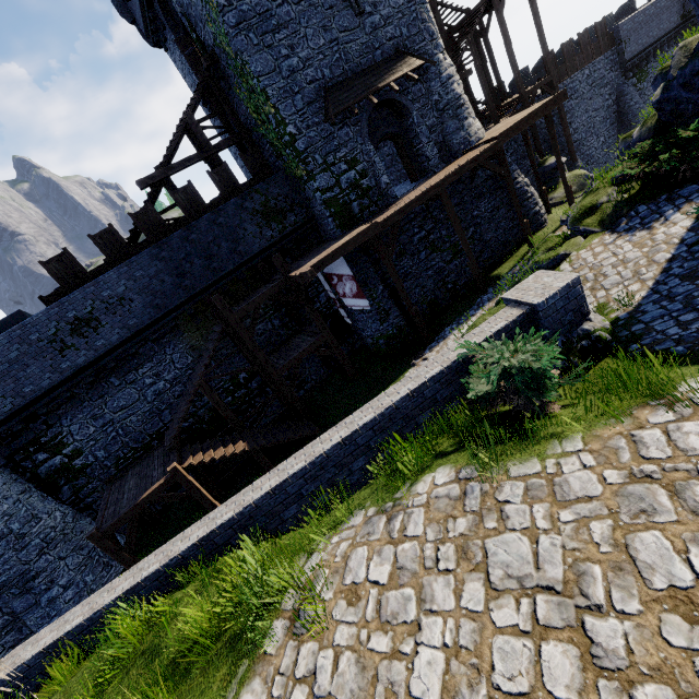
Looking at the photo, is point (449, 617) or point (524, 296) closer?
point (449, 617)

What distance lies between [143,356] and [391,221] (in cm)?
1271

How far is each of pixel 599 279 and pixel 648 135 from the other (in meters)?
7.22

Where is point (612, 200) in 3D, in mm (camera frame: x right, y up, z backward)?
(9030, 5125, -12016)

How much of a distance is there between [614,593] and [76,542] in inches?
704

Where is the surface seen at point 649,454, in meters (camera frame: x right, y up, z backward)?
(2.83, -1.00, -3.30)

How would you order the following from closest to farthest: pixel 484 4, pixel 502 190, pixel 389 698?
1. pixel 389 698
2. pixel 502 190
3. pixel 484 4

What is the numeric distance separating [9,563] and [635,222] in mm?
23767

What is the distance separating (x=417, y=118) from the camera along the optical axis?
17453 mm

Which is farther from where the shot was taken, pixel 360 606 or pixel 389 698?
pixel 360 606

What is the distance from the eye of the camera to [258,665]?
362 centimetres

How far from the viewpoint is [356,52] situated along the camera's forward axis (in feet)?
52.2

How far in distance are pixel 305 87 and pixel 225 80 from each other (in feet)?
14.0

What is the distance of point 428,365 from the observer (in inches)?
263

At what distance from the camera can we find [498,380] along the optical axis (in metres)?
5.09

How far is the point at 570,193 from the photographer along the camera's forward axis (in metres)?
19.0

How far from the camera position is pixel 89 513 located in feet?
51.9

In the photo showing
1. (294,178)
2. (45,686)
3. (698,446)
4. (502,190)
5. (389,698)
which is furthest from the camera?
(502,190)

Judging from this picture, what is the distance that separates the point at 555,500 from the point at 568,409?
1.82 metres

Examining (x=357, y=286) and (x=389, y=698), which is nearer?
(x=389, y=698)

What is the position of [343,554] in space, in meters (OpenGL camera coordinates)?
(-0.07, -2.49, -4.26)

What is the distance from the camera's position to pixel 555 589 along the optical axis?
2848 millimetres

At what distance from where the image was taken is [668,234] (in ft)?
30.2
